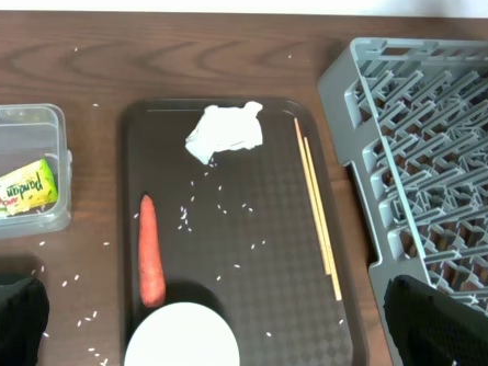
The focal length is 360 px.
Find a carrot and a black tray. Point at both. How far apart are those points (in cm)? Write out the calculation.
Carrot: pixel (152, 284), depth: about 41.2 cm
Black tray: pixel (272, 295), depth: about 45.7 cm
Offset in the image plane: about 14.8 cm
Depth offset = 45.7 - 41.2 = 4.5 cm
Straight-line distance = sqrt(offset in the image plane^2 + depth offset^2) = sqrt(14.8^2 + 4.5^2) = 15.5 cm
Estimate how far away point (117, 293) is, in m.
0.43
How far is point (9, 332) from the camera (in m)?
0.08
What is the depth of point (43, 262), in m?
0.42
